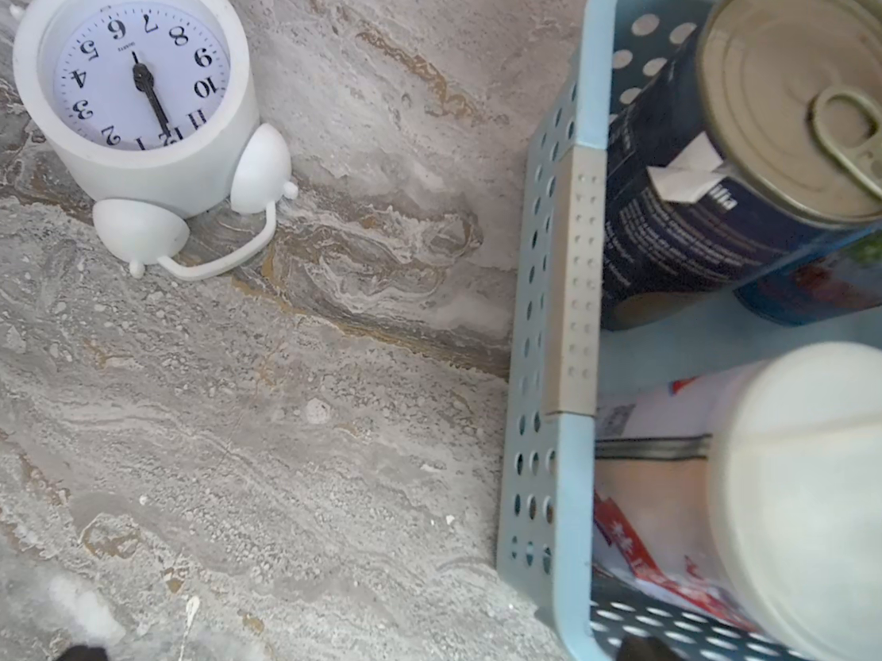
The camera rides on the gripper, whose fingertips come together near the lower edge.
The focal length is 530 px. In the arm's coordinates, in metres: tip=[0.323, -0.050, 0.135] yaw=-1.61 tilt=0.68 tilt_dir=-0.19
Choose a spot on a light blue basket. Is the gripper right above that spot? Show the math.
Light blue basket: at (569, 367)
Spot straight below the gripper: (326, 554)
Offset right in the image ≈ 0.065 m
Offset up in the image ≈ 0.058 m
Image right, in the arm's axes = (cos(yaw), sin(yaw)) = (cos(-1.61), sin(-1.61)) = (-0.039, -0.999)
Image up, in the arm's axes = (-sin(yaw), cos(yaw)) = (0.999, -0.039)
Move = offset right × image right + offset up × image up = 0.065 × (-0.039, -0.999) + 0.058 × (0.999, -0.039) = (0.055, -0.067) m
Goal = tip + move = (0.323, -0.050) + (0.055, -0.067) = (0.378, -0.117) m
Distance to move = √(0.055² + (-0.067)²) = 0.087 m
Lined up (within 0.02 m)? 0.087 ≥ 0.02, so no
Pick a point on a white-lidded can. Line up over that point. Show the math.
White-lidded can: at (797, 479)
Spot straight below the gripper: (326, 554)
Offset right in the image ≈ 0.092 m
Offset up in the image ≈ 0.029 m
Image right, in the arm's axes = (cos(yaw), sin(yaw)) = (cos(-1.61), sin(-1.61)) = (-0.039, -0.999)
Image up, in the arm's axes = (-sin(yaw), cos(yaw)) = (0.999, -0.039)
Move = offset right × image right + offset up × image up = 0.092 × (-0.039, -0.999) + 0.029 × (0.999, -0.039) = (0.025, -0.093) m
Goal = tip + move = (0.323, -0.050) + (0.025, -0.093) = (0.348, -0.143) m
Distance to move = √(0.025² + (-0.093)²) = 0.096 m
Lined up to begin with (within 0.02 m)? 0.096 ≥ 0.02, so no
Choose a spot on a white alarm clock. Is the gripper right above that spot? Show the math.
White alarm clock: at (130, 53)
Spot straight below the gripper: (326, 554)
Offset right in the image ≈ -0.081 m
Offset up in the image ≈ 0.185 m
Image right, in the arm's axes = (cos(yaw), sin(yaw)) = (cos(-1.61), sin(-1.61)) = (-0.039, -0.999)
Image up, in the arm's axes = (-sin(yaw), cos(yaw)) = (0.999, -0.039)
Move = offset right × image right + offset up × image up = -0.081 × (-0.039, -0.999) + 0.185 × (0.999, -0.039) = (0.188, 0.074) m
Goal = tip + move = (0.323, -0.050) + (0.188, 0.074) = (0.511, 0.024) m
Distance to move = √(0.188² + 0.074²) = 0.202 m
Lined up (within 0.02 m)? 0.202 ≥ 0.02, so no
